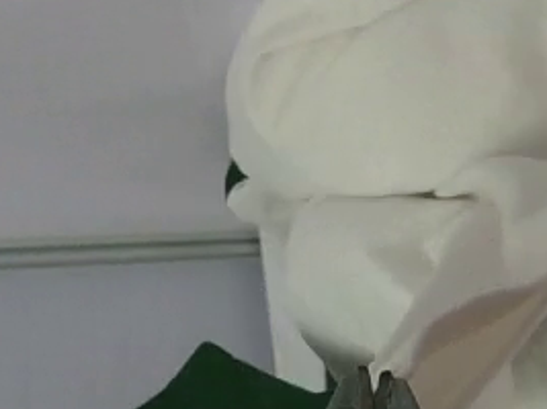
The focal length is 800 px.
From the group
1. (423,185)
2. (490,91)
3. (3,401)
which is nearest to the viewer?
(490,91)

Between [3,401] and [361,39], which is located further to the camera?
[3,401]

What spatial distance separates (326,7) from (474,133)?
5.08 inches

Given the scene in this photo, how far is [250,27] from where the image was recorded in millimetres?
535

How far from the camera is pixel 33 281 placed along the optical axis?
100.2cm

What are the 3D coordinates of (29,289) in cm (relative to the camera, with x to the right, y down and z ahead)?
(-28.7, 10.4, 99.8)

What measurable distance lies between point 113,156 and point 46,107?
0.114 meters

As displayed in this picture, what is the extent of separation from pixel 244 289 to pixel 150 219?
0.164 meters

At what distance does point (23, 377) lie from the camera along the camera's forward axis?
963 mm

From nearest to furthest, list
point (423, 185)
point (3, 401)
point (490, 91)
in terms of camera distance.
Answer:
point (490, 91) → point (423, 185) → point (3, 401)

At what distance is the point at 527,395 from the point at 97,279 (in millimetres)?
691

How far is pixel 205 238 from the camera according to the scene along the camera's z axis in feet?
3.444

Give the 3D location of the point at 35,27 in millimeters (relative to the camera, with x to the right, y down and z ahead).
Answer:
(-154, -115, 566)

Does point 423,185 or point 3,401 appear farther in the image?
point 3,401

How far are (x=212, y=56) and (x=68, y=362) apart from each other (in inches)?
19.93

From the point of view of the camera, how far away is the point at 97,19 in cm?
56.1

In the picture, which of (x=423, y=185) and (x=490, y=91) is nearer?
(x=490, y=91)

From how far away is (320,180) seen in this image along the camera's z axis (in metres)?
0.528

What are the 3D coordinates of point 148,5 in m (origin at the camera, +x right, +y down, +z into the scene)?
(-0.079, -0.128, 0.551)

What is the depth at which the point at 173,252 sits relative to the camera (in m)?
1.042

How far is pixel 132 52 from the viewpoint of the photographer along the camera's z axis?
606 millimetres

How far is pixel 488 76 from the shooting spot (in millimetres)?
389

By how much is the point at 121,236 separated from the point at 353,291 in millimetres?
593
